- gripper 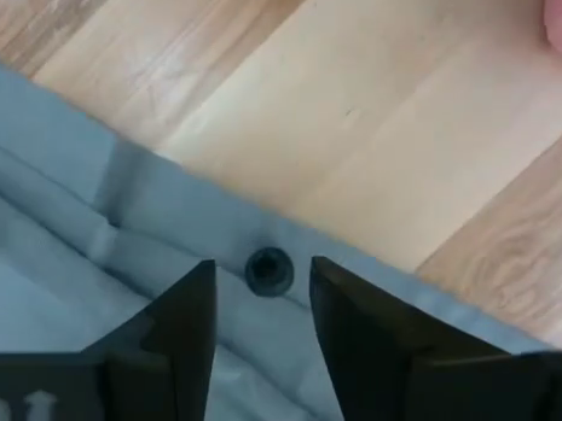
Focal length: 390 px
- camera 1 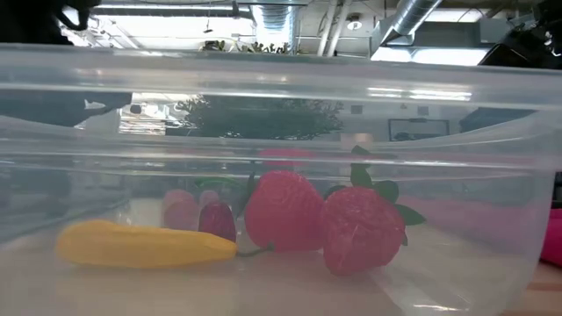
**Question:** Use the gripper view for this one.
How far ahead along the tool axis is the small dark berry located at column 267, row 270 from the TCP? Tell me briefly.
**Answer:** Approx. 0.6 inches.

